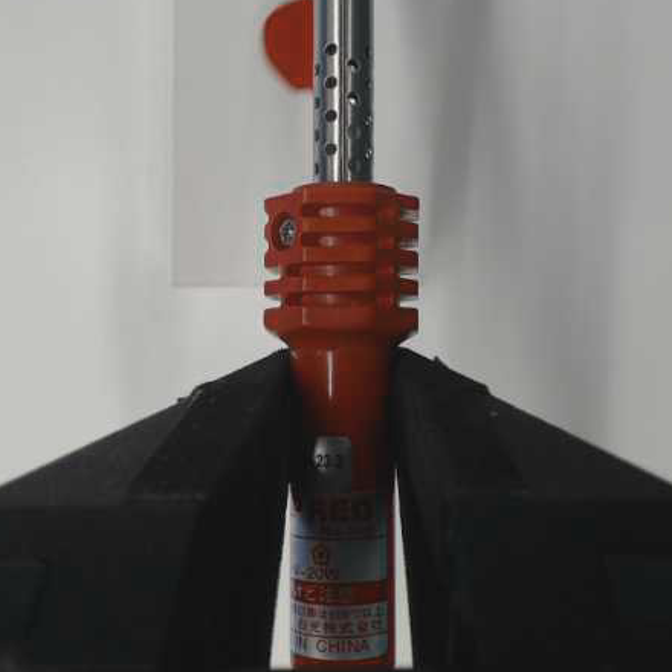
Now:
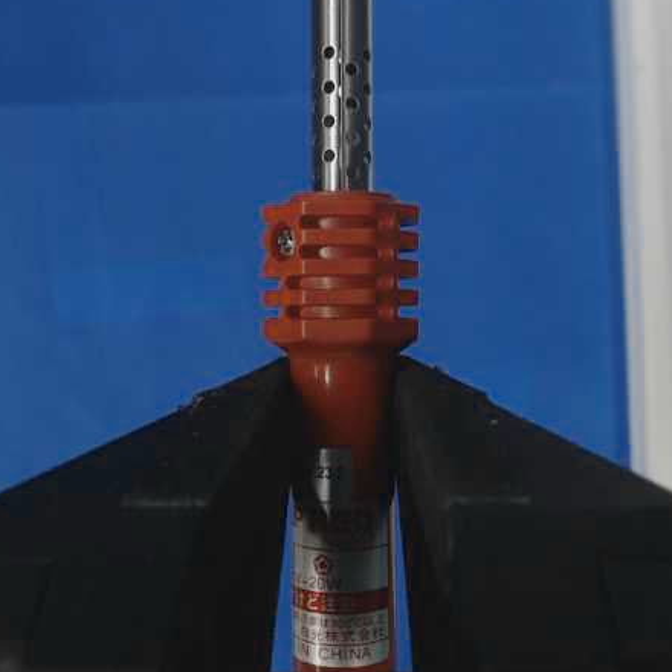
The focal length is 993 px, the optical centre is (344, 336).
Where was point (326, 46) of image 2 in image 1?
moved
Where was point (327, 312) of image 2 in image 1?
moved
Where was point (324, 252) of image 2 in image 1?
moved
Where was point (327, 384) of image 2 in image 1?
moved
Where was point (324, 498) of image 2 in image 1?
moved
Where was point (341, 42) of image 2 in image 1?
moved
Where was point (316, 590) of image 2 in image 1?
moved
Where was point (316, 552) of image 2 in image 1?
moved
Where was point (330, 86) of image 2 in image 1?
moved
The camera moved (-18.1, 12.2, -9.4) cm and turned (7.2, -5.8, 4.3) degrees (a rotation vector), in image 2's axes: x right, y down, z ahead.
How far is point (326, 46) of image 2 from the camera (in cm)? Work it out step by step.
Same point in image 1: it moved, so can't triangulate
Depth by eye ≈ 15.4 cm
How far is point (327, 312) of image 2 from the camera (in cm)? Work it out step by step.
Same point in image 1: it moved, so can't triangulate
Depth by eye ≈ 14.6 cm
